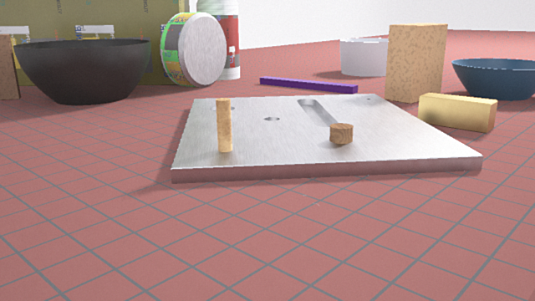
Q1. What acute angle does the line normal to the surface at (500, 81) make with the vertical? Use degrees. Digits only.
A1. 58

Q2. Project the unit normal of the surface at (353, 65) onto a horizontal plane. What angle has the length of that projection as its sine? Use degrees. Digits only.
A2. 83

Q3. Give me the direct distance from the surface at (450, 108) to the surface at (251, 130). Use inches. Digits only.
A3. 6.0

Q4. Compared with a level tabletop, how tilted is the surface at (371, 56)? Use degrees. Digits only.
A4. 86

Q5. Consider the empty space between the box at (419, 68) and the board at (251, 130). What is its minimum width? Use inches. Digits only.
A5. 0.8

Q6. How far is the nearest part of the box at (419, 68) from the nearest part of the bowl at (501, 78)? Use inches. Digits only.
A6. 0.5

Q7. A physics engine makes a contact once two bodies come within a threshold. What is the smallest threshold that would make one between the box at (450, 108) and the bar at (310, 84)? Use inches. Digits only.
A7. 4.7

